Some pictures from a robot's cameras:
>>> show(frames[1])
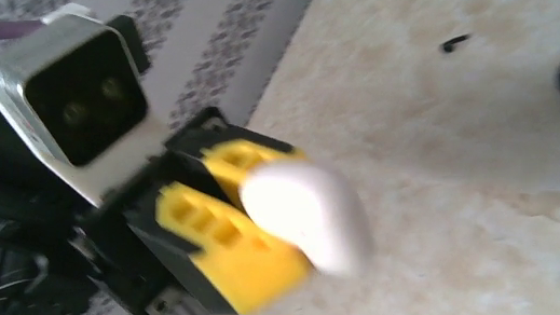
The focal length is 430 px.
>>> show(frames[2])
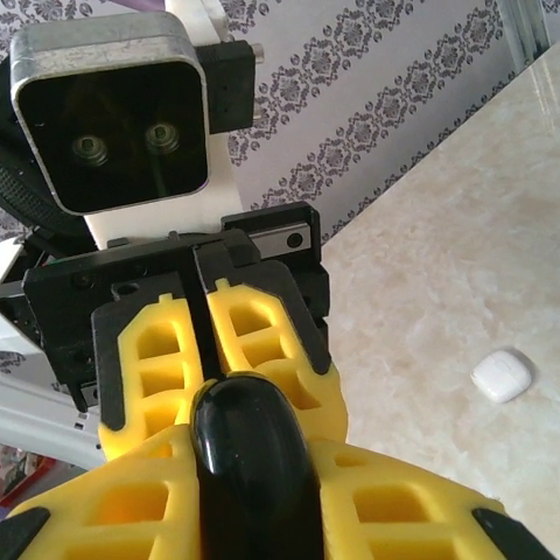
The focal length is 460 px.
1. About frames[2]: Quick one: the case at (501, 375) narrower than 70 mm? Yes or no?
yes
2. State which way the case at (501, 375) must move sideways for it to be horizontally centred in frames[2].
left
